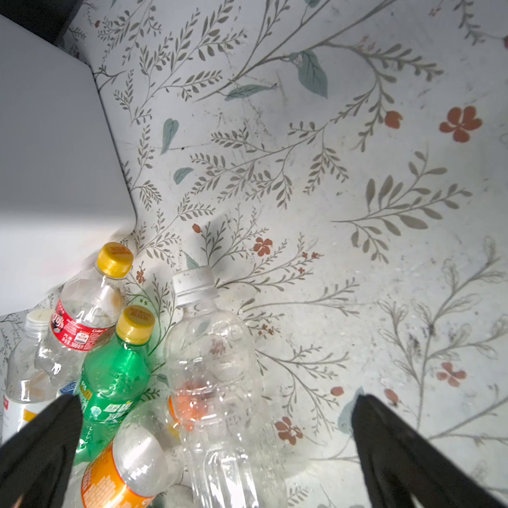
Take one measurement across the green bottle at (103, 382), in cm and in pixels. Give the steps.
Real size: about 5.5 cm
Opposite edges: (82, 369), (136, 402)
Apparent size = sqrt((136 - 82)^2 + (402 - 369)^2) = 63 px
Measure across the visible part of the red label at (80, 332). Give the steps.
Real size: about 4.6 cm
Opposite edges: (52, 317), (96, 341)
Apparent size = sqrt((96 - 52)^2 + (341 - 317)^2) = 50 px
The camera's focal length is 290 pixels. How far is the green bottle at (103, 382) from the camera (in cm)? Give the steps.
Depth = focal length * real size / apparent size = 290 * 5.5 / 63 = 25.3 cm
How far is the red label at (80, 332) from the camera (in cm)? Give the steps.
Depth = focal length * real size / apparent size = 290 * 4.6 / 50 = 26.7 cm
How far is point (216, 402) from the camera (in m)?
0.17
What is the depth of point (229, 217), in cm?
22.9
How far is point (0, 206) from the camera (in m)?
0.19
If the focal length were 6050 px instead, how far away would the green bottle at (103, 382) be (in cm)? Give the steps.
Depth = focal length * real size / apparent size = 6050 * 5.5 / 63 = 528.2 cm
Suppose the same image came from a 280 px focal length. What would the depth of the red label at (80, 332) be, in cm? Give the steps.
Depth = focal length * real size / apparent size = 280 * 4.6 / 50 = 25.8 cm
